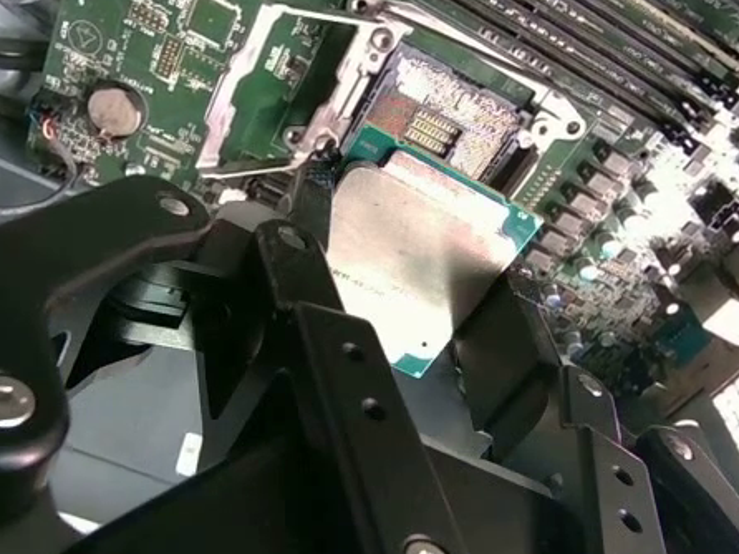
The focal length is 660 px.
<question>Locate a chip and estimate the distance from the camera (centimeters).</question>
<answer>x=415, y=259, 15 cm</answer>
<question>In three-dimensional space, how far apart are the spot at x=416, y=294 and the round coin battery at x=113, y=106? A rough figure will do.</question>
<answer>About 16 cm.</answer>
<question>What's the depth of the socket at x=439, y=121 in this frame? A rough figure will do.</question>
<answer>About 25 cm.</answer>
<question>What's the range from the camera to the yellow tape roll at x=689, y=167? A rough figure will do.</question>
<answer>No yellow tape roll in view.</answer>
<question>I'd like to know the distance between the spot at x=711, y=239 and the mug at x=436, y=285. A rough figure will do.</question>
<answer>Not found.</answer>
